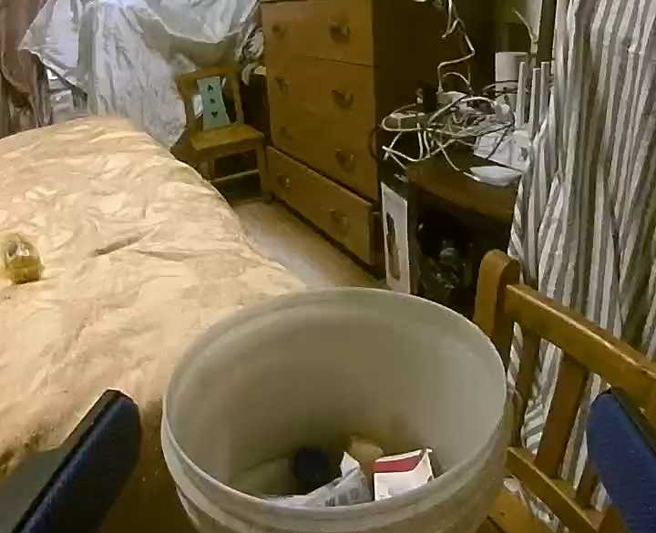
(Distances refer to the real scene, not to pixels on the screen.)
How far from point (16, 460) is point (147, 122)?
6.356 ft

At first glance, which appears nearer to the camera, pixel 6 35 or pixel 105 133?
pixel 105 133

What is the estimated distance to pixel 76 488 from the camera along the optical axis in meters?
0.097

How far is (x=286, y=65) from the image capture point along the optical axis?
1.799 metres

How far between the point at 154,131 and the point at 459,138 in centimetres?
141.1

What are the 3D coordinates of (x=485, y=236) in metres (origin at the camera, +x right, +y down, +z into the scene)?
(0.287, -0.054, 0.995)

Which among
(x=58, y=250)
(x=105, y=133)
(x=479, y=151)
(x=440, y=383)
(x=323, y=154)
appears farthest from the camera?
(x=323, y=154)

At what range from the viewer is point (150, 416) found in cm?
43.9

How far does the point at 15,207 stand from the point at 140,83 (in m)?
1.327

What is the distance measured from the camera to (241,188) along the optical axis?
2.260m

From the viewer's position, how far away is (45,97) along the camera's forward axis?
89.82 inches

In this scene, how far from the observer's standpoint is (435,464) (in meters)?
0.488

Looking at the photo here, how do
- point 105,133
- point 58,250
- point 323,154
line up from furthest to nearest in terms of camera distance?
point 323,154 > point 105,133 > point 58,250

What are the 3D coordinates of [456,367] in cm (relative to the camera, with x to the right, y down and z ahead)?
(10.1, 8.1, 43.0)

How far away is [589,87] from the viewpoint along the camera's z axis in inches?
27.46

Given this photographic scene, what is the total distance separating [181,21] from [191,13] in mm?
53

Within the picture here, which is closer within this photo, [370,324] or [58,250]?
[370,324]

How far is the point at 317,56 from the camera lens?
1.588 meters

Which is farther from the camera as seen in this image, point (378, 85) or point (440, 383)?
point (378, 85)

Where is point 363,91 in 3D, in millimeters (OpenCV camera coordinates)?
(89, -455, 1405)

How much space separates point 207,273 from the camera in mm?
589

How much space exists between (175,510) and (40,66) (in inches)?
98.24

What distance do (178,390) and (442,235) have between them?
0.883 meters
